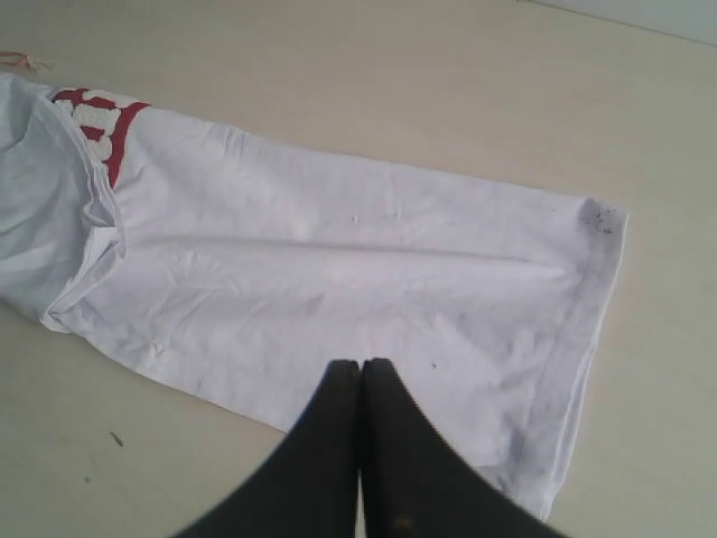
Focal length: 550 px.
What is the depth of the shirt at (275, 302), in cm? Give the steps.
Physical size ≈ 21.8 cm
Edges: (247, 416), (314, 151)
Apparent size = √((314 − 247)² + (416 − 151)²) = 273 px
Distance = focal length × physical size ÷ apparent size = 550 × 21.8 ÷ 273 = 43.9 cm
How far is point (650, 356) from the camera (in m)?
0.372
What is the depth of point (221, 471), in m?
0.382
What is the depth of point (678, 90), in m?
0.447
